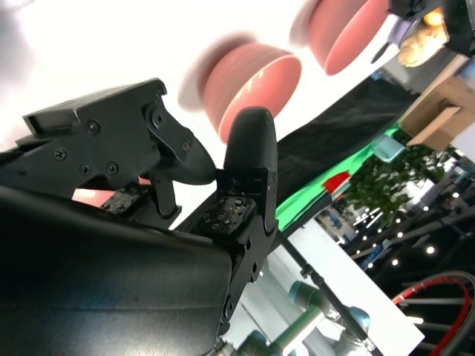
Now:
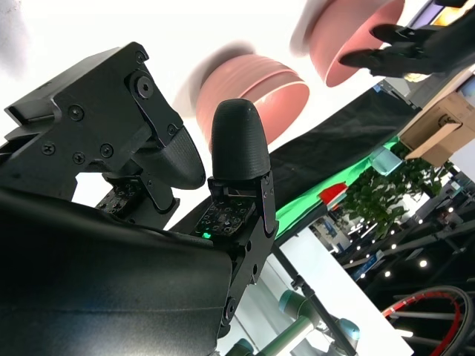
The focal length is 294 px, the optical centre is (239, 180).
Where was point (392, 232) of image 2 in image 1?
[398, 220]
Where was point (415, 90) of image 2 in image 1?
[414, 75]
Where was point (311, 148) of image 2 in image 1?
[313, 139]
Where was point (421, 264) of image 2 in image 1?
[429, 251]
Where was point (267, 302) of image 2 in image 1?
[276, 293]
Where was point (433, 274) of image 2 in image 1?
[441, 260]
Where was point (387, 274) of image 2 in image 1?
[395, 262]
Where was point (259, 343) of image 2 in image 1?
[270, 334]
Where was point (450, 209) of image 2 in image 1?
[455, 194]
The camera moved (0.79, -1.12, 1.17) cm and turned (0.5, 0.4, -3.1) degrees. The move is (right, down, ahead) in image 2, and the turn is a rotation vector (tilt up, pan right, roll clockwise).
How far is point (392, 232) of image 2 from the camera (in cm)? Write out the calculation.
Same point in image 1: (398, 220)
Lens distortion: small
With the camera's turn undone = (398, 220) rotated by (-0.5, -0.4, 3.1) degrees = (393, 231)
Parallax in x = 393 - 392 = 1 px, too small to triangulate
Depth by eye ≈ 492.0 cm
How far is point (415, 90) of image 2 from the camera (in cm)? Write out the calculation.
Same point in image 1: (414, 75)
Lens distortion: small
With the camera's turn undone = (414, 75) rotated by (-0.5, -0.4, 3.1) degrees = (416, 88)
Parallax in y = 88 - 90 = -2 px, too small to triangulate
Depth by eye ≈ 195.2 cm
